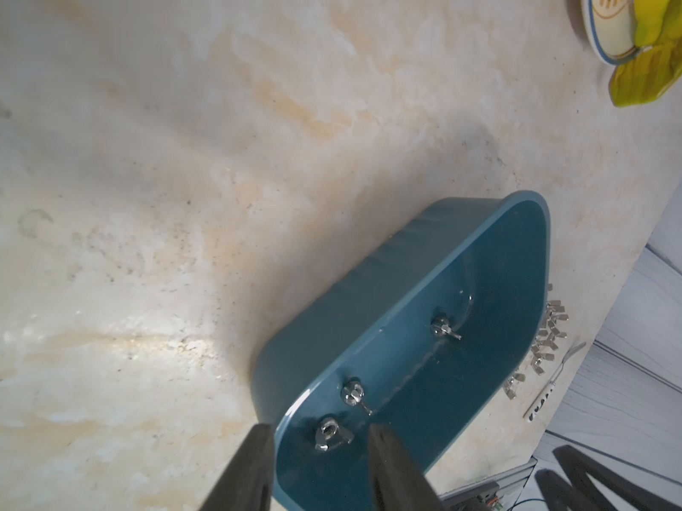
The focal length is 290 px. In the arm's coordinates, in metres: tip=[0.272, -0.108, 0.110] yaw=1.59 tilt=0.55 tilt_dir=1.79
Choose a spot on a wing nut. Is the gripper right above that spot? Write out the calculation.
Wing nut: pixel (331, 435)
Going straight down, the gripper lands at: (228, 305)
Error right in the picture ≈ 0.070 m
Error up in the picture ≈ -0.130 m
Picture right, in the arm's axes = (cos(yaw), sin(yaw)) = (cos(1.59), sin(1.59)) = (-0.019, 1.000)
Picture up, in the arm's axes = (-sin(yaw), cos(yaw)) = (-1.000, -0.019)
Move = error right * picture right + error up * picture up = 0.070 * (-0.019, 1.000) + (-0.130) * (-1.000, -0.019) = (0.129, 0.072) m
Goal = tip + move = (0.272, -0.108) + (0.129, 0.072) = (0.401, -0.036) m
Length of the move = sqrt(0.129^2 + 0.072^2) = 0.148 m
Lined up (within 0.02 m)? 0.148 >= 0.02, so no
